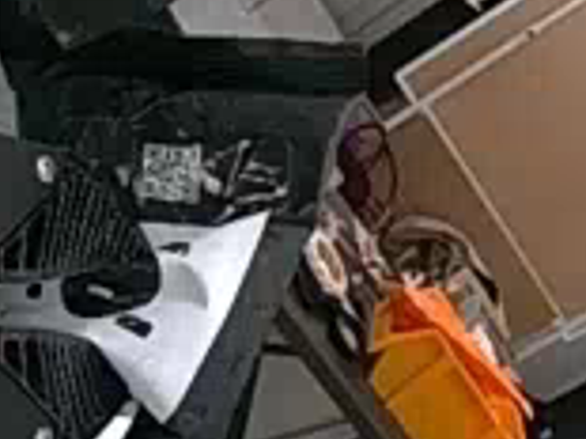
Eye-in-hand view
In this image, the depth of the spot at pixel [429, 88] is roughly 3.304 metres.
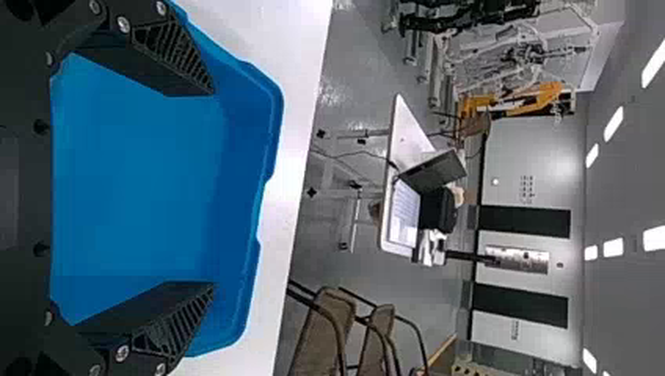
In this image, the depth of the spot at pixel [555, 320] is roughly 6.571 metres.
